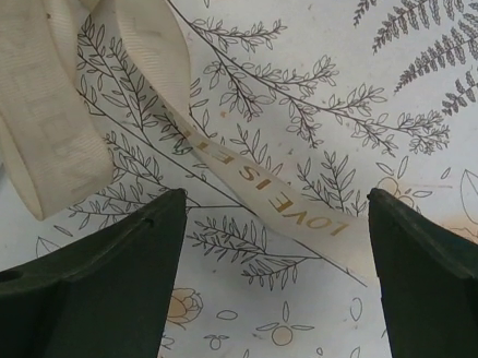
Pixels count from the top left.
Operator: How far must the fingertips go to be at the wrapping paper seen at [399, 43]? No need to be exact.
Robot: 8 centimeters in a straight line.
